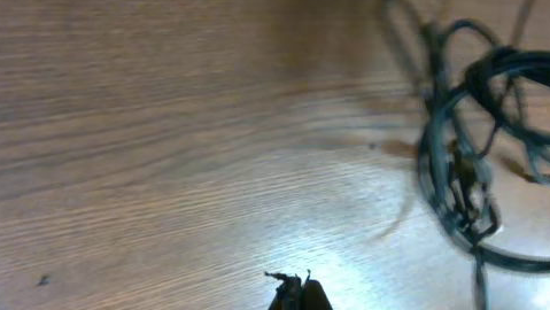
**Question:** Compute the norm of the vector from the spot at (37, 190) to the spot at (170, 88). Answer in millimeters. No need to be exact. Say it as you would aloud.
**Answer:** Seventy millimetres.

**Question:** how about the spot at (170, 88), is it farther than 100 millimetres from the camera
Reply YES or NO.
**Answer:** YES.

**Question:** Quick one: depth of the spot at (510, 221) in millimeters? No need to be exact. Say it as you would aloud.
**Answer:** Three hundred thirty-seven millimetres.

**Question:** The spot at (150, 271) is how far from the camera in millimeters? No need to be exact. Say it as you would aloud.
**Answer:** One hundred ninety-four millimetres.

